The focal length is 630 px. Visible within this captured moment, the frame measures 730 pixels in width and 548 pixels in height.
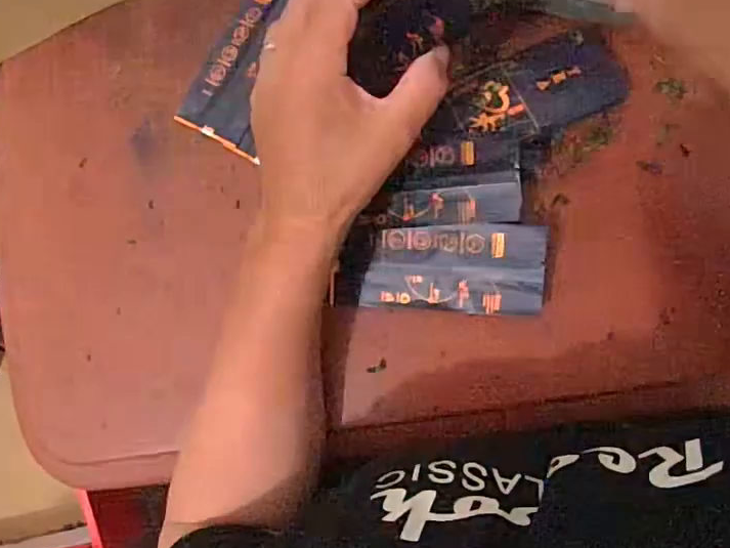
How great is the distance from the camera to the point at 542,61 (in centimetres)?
37.4

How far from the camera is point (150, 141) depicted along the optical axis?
425 millimetres

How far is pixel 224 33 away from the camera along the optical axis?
0.420 m

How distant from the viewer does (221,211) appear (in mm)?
414

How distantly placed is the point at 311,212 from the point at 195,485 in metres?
0.176

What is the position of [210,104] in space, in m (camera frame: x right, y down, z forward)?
(-0.105, -0.120, 0.417)

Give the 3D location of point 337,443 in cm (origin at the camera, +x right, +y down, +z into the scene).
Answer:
(-1.8, 11.0, 40.2)

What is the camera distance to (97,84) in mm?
440

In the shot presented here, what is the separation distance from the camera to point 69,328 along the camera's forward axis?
1.401ft

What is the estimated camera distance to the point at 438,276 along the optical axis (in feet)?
1.249

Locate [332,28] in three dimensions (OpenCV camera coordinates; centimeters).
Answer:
(-1.6, -12.1, 29.3)

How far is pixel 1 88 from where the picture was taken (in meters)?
0.464

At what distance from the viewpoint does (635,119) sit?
393 millimetres
